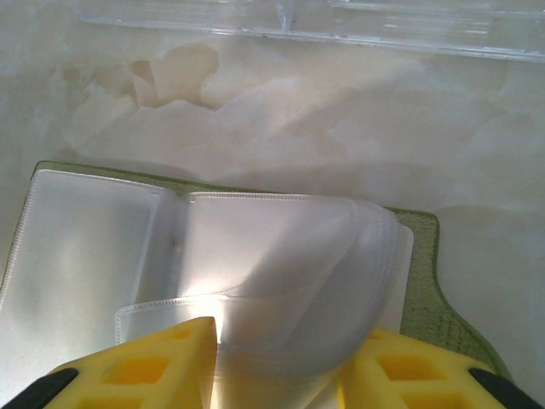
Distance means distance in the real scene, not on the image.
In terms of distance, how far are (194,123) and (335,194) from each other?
0.06 meters

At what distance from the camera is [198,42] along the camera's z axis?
131mm

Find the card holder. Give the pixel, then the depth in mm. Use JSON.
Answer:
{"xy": [213, 255], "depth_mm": 109}

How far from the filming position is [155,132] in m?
0.13

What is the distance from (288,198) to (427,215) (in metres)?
0.04

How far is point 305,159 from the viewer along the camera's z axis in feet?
0.37

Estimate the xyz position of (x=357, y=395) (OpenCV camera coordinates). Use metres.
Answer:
(0.018, 0.039, 0.069)

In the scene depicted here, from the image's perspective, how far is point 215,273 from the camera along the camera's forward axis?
0.11 m

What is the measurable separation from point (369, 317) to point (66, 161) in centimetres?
13.4

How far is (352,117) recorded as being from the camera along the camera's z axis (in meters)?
0.11

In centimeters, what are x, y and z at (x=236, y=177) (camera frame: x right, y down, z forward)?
(-1.3, -1.1, 11.9)

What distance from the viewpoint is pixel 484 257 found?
0.311ft

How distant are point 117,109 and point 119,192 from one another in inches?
1.54

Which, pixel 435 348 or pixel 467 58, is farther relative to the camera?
pixel 467 58

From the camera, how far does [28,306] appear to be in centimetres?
12.7

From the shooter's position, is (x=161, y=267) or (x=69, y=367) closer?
(x=69, y=367)

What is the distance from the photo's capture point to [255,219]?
10.6 centimetres

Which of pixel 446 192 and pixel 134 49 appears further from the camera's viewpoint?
pixel 134 49
